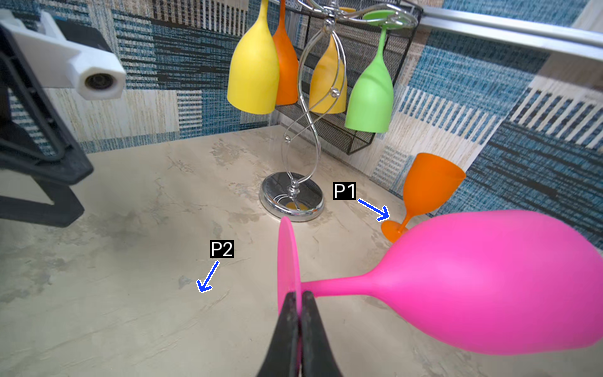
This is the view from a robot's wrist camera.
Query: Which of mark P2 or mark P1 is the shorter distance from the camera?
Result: Mark P2.
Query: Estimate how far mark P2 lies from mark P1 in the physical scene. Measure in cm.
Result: Roughly 42.3 centimeters.
